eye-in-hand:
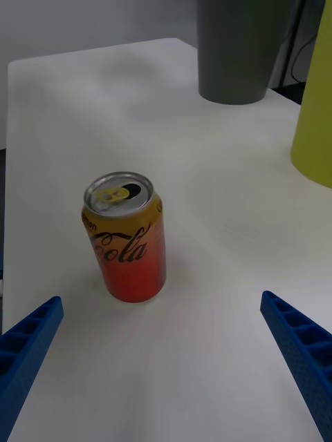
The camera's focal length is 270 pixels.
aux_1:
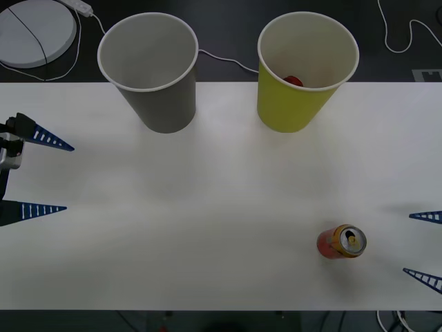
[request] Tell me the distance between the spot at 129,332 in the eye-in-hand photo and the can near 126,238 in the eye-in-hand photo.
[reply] The spot at 129,332 in the eye-in-hand photo and the can near 126,238 in the eye-in-hand photo are 10.6 centimeters apart.
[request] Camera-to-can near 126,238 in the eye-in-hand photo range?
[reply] The camera sees the can near 126,238 in the eye-in-hand photo at a depth of 19.9 centimeters.
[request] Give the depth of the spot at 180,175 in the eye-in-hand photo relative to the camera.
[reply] The spot at 180,175 in the eye-in-hand photo has a depth from the camera of 42.7 centimeters.
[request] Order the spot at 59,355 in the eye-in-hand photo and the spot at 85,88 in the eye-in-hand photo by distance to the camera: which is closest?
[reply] Weighing the spot at 59,355 in the eye-in-hand photo against the spot at 85,88 in the eye-in-hand photo for camera distance, the nearer is the spot at 59,355 in the eye-in-hand photo.
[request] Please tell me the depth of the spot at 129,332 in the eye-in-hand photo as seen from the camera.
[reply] The camera is separated from the spot at 129,332 in the eye-in-hand photo by 25.4 centimeters.
